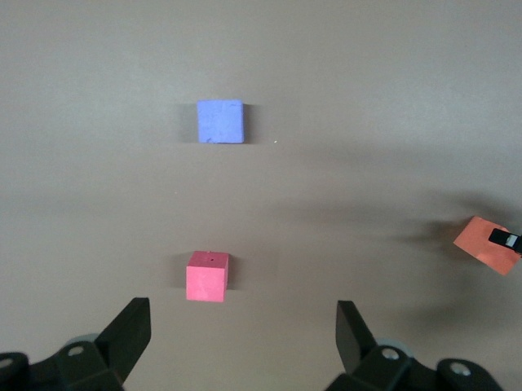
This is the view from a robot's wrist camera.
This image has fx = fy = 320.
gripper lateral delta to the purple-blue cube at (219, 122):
Left 0.052m.
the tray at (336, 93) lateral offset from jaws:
Not in this picture.
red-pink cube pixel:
(206, 277)
